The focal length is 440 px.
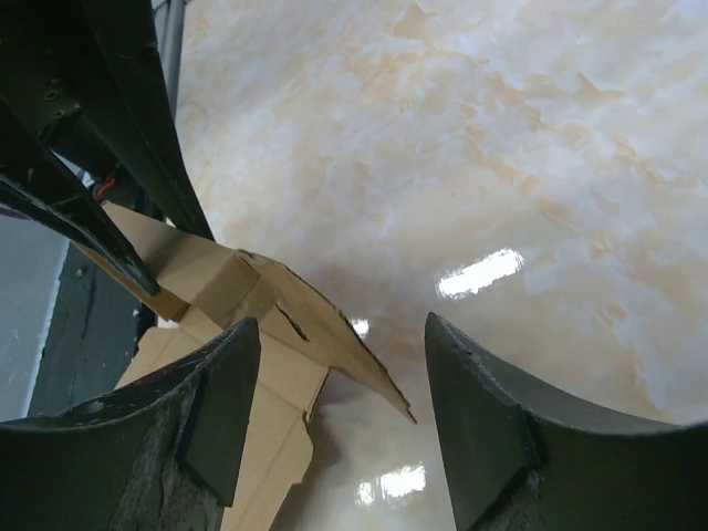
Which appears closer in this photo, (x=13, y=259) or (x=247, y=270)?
(x=247, y=270)

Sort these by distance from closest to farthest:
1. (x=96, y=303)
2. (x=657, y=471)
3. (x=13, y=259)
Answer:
(x=657, y=471), (x=96, y=303), (x=13, y=259)

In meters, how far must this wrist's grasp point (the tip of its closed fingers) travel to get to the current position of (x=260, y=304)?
0.032

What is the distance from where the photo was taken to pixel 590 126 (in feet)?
0.666

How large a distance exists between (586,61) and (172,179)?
0.208 metres

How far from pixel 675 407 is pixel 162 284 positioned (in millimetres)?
186

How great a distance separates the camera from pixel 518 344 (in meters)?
0.179

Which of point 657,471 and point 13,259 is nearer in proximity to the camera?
point 657,471

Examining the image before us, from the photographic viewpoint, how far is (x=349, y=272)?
241mm

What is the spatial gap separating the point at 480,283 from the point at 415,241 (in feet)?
0.143

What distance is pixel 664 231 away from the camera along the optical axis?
0.169 meters

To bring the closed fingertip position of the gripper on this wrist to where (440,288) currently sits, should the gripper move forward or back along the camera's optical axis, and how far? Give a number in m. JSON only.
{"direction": "forward", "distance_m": 0.060}

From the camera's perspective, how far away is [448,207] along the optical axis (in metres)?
0.225

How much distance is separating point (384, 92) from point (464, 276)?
5.95 inches

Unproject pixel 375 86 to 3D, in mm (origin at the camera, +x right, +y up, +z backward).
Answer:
(15, 125, -296)

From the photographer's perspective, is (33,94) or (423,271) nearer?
(33,94)

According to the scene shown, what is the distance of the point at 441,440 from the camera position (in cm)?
12.3

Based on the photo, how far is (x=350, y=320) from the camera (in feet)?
0.747

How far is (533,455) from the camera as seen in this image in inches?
2.54

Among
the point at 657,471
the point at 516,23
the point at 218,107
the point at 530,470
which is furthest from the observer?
the point at 218,107

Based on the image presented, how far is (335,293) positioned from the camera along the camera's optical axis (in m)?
0.240

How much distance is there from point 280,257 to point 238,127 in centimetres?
15.4

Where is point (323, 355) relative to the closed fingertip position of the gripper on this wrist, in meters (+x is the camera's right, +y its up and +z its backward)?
(-0.010, -0.020, -0.051)

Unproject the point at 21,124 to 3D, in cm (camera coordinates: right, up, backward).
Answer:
(-9.2, 4.0, -11.8)

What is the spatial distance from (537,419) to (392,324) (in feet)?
0.477

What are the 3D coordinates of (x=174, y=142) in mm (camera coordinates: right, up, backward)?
(-64, 45, -153)

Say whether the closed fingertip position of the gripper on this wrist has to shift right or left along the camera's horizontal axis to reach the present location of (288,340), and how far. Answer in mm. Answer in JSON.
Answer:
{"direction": "left", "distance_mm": 30}
